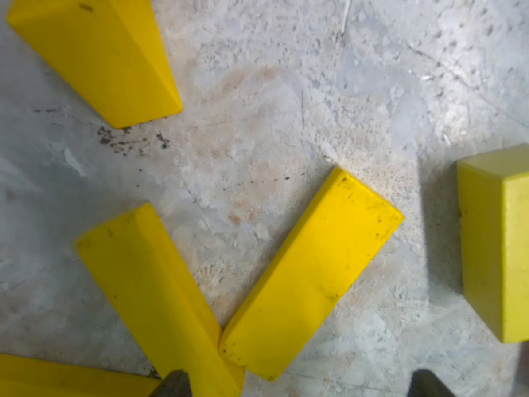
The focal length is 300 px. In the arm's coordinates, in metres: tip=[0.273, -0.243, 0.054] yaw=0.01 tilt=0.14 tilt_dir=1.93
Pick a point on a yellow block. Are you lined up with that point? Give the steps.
Yellow block: at (347, 224)
Spot straight below the gripper: (303, 309)
Error right in the image: about 0.016 m
Error up in the image: about 0.037 m
Image right, in the arm's axes = (cos(yaw), sin(yaw)) = (cos(0.01), sin(0.01)) = (1.000, 0.010)
Image up, in the arm's axes = (-sin(yaw), cos(yaw)) = (-0.010, 1.000)
Move = error right * image right + error up * image up = 0.016 * (1.000, 0.010) + 0.037 * (-0.010, 1.000) = (0.016, 0.037) m
Goal = tip + move = (0.273, -0.243) + (0.016, 0.037) = (0.289, -0.206) m
Length of the move = sqrt(0.016^2 + 0.037^2) = 0.040 m
Lined up (within 0.02 m)? 0.040 >= 0.02, so no
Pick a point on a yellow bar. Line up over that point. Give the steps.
Yellow bar: at (134, 263)
Spot straight below the gripper: (303, 309)
Error right in the image: about -0.066 m
Error up in the image: about 0.022 m
Image right, in the arm's axes = (cos(yaw), sin(yaw)) = (cos(0.01), sin(0.01)) = (1.000, 0.010)
Image up, in the arm's axes = (-sin(yaw), cos(yaw)) = (-0.010, 1.000)
Move = error right * image right + error up * image up = -0.066 * (1.000, 0.010) + 0.022 * (-0.010, 1.000) = (-0.066, 0.021) m
Goal = tip + move = (0.273, -0.243) + (-0.066, 0.021) = (0.207, -0.222) m
Length of the move = sqrt((-0.066)^2 + 0.021^2) = 0.069 m
Already lined up (within 0.02 m)? 0.069 >= 0.02, so no
